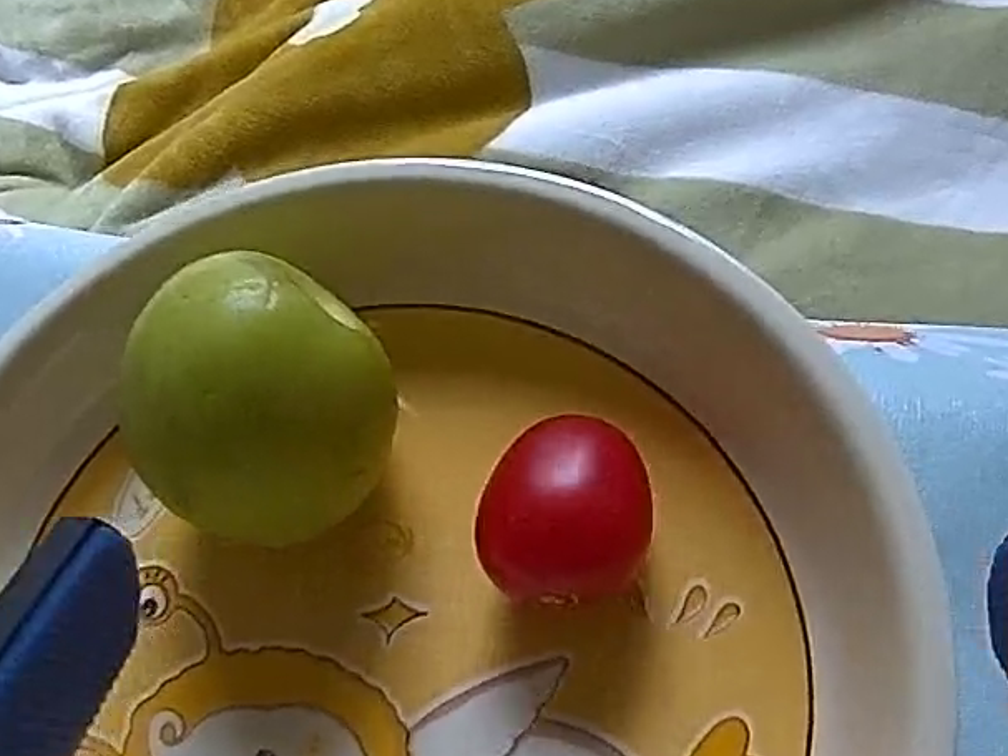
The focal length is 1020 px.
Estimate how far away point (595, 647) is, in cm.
17.2
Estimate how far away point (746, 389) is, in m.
0.18
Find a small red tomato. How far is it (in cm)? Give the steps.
Pixel: (565, 514)
Endpoints: (563, 416), (563, 597)
Apparent span = 597 - 416 = 181 px
True span ≈ 3.1 cm
Depth = focal length · true span / apparent span = 1020 · 3.1 / 181 = 17.5 cm
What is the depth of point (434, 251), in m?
0.21
